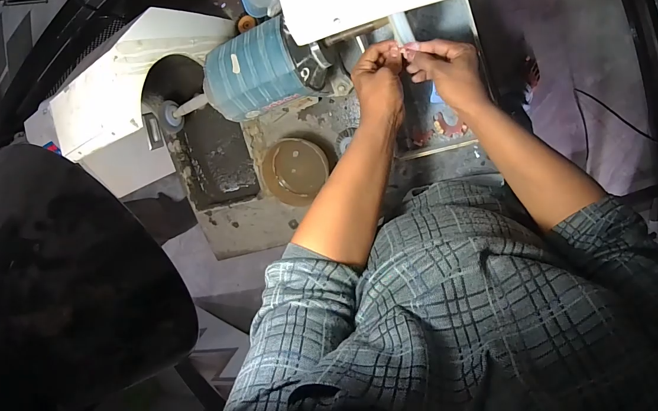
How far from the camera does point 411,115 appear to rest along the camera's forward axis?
1.986 feet

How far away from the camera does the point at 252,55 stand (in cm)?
46.6

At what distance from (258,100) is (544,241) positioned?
42.8cm

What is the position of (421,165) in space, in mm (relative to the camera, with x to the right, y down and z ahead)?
(165, -71, 635)

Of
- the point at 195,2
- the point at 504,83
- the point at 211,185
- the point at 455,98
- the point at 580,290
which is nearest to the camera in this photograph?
the point at 580,290

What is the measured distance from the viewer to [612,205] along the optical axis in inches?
12.09

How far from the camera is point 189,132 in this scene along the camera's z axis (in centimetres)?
74.3

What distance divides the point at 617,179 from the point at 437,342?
1.354 metres

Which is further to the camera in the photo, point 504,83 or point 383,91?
point 504,83

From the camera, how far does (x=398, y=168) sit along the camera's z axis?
652 mm

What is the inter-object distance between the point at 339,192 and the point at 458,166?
0.955 feet

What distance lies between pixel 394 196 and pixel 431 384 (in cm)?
46.5

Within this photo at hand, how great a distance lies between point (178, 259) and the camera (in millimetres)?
1880

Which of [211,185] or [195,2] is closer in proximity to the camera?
[195,2]

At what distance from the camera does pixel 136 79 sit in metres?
0.408

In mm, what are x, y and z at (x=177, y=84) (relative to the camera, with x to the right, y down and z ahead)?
(-317, -242, 673)

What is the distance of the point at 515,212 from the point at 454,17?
1.124 ft

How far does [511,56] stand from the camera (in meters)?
1.085

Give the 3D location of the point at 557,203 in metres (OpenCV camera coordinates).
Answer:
(0.257, 0.001, 0.355)

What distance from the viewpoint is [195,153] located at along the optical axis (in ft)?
2.493

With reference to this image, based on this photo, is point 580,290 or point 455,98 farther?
point 455,98

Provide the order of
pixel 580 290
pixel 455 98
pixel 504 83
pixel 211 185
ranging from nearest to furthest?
pixel 580 290
pixel 455 98
pixel 211 185
pixel 504 83

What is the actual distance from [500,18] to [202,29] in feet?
3.381
